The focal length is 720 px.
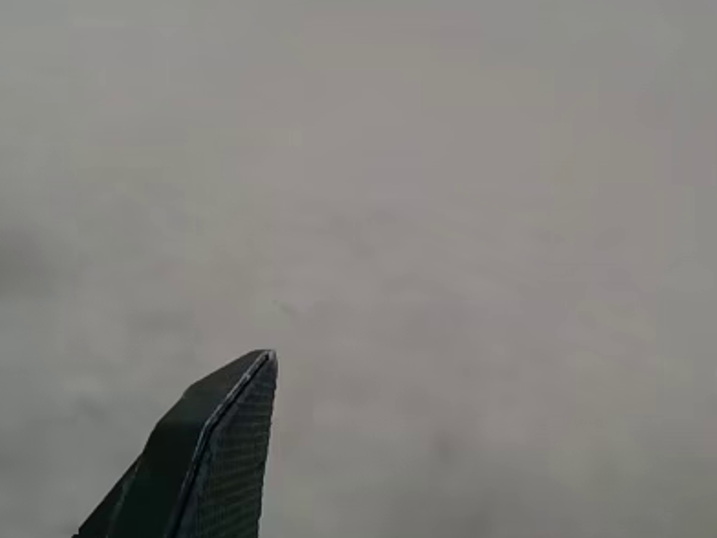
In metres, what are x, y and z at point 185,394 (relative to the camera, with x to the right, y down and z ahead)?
(-0.022, 0.016, 0.093)

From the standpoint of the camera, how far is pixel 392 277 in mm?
190

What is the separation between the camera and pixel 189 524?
70 millimetres

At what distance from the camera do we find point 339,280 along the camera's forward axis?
0.191 m

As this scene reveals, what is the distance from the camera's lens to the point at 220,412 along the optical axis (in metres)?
0.087

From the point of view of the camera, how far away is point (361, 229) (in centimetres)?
20.8

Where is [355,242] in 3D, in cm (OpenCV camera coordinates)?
(0.0, -0.7, 20.3)

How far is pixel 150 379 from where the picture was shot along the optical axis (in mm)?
169

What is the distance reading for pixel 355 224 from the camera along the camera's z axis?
0.210 m

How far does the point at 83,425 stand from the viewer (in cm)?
16.1

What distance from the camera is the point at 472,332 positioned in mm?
170

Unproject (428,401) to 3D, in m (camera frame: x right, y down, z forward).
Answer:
(0.015, 0.028, 0.153)
